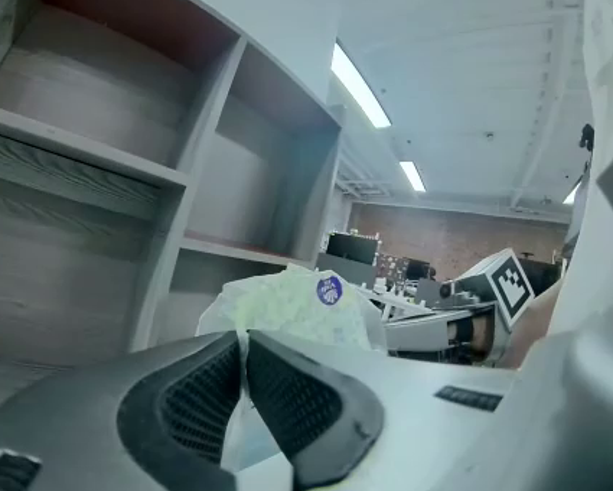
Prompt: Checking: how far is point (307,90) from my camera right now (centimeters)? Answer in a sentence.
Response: Point (307,90) is at a depth of 31.5 cm.

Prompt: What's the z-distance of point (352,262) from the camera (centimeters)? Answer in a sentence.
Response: In this image, the depth of point (352,262) is roughly 270.1 cm.

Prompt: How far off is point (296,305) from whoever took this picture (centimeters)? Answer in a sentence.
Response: The estimated depth of point (296,305) from the camera is 13.8 cm.

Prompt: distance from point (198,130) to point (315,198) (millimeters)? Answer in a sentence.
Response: The vector from point (198,130) to point (315,198) has a length of 262 mm.

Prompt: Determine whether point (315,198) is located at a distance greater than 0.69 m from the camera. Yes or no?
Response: No.

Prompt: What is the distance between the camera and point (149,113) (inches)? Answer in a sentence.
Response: From where the picture was taken, point (149,113) is about 9.2 in away.

